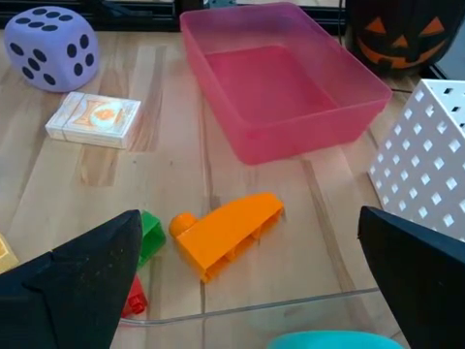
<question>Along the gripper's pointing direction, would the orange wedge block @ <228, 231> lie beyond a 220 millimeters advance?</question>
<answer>no</answer>
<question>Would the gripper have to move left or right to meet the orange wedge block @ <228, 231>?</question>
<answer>left</answer>
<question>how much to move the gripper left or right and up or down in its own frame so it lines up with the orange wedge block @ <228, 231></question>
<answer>left: 11 millimeters / down: 85 millimeters</answer>
